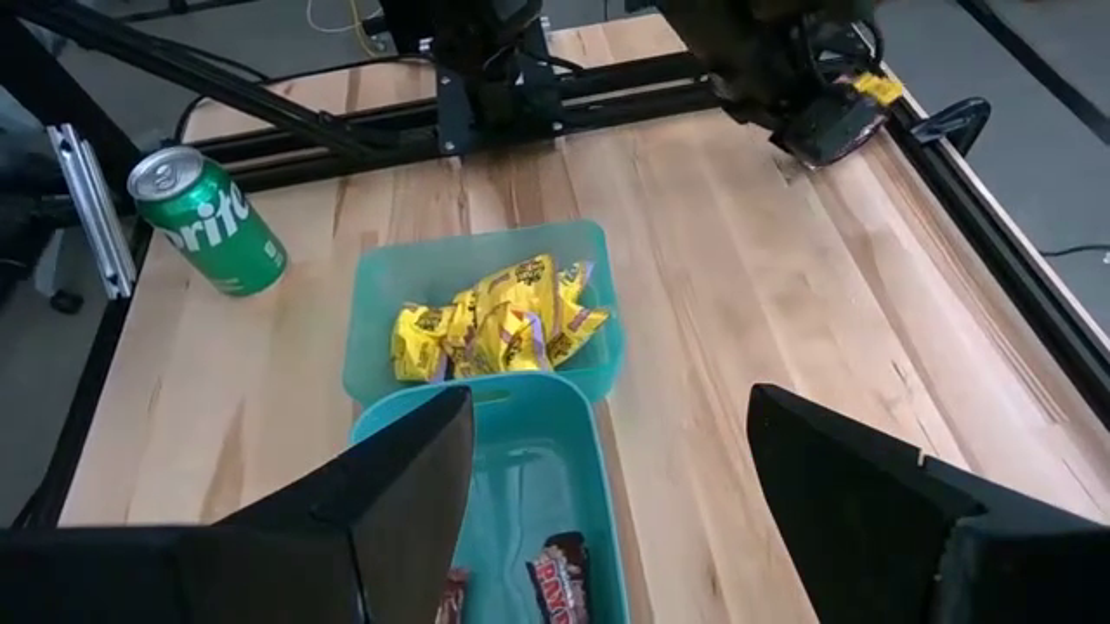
- breadth of the green can near (195, 207): 64 mm
